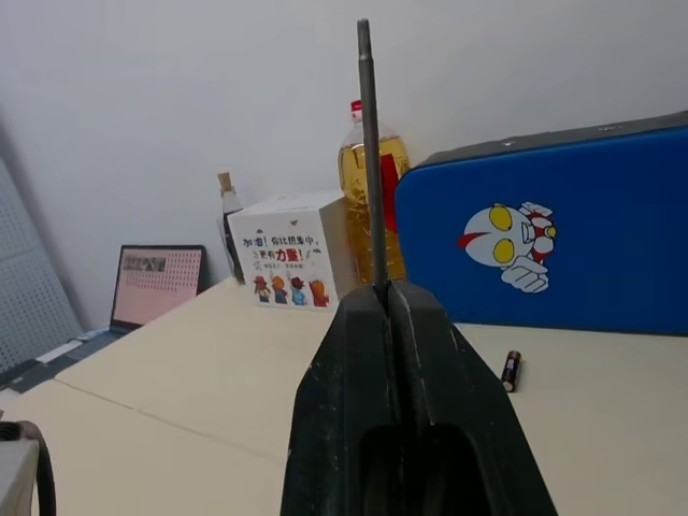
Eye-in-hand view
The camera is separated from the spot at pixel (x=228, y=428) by 396 mm.
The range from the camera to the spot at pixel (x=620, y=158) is 361 mm.
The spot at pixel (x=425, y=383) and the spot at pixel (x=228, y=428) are 382 mm apart.
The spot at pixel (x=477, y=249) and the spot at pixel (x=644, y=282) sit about 151 mm from each other.
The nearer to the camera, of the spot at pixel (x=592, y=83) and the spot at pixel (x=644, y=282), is the spot at pixel (x=644, y=282).
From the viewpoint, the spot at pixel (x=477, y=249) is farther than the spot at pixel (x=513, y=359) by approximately 61 mm.
